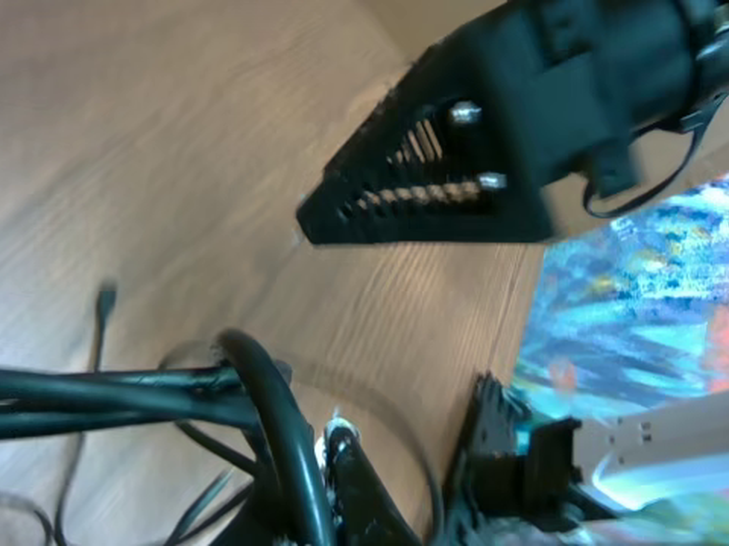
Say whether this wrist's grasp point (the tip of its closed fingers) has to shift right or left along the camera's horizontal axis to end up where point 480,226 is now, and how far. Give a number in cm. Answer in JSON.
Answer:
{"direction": "right", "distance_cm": 4.4}

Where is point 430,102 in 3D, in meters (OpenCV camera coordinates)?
(0.019, -0.049, 0.144)

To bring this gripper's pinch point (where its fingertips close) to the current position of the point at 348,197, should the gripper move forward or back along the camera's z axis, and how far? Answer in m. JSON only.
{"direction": "forward", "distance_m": 0.069}

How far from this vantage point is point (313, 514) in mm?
67

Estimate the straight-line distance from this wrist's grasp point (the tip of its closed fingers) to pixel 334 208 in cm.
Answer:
9.0

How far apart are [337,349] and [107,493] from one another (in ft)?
0.83

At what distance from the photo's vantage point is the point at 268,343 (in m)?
0.46

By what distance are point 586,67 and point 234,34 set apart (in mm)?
554

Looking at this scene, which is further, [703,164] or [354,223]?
[703,164]

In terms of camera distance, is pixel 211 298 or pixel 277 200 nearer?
pixel 211 298

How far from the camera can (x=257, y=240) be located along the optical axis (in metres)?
0.50

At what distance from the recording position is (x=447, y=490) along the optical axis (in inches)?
21.04

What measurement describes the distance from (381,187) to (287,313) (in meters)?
0.35

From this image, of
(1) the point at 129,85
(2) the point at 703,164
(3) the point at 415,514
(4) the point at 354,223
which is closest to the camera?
(4) the point at 354,223

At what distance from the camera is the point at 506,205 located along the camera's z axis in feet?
0.50

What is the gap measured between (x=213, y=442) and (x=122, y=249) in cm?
17.8

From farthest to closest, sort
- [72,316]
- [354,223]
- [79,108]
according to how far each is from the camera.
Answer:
[79,108], [72,316], [354,223]

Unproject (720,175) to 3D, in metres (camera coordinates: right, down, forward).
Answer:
(0.542, -0.150, 0.791)

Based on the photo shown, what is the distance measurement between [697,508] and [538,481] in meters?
1.10

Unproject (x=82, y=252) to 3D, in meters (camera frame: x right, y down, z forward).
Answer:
(-0.226, -0.016, 0.378)

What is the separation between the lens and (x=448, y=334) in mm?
652

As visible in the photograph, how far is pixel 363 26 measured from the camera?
31.71 inches

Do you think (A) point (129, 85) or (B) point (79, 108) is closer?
(B) point (79, 108)

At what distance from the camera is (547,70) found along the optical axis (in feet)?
0.46

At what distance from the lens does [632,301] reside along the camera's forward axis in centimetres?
98.9

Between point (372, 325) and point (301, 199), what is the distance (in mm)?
165

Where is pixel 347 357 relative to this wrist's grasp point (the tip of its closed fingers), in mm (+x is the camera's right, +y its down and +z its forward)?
(-11, 55, 428)
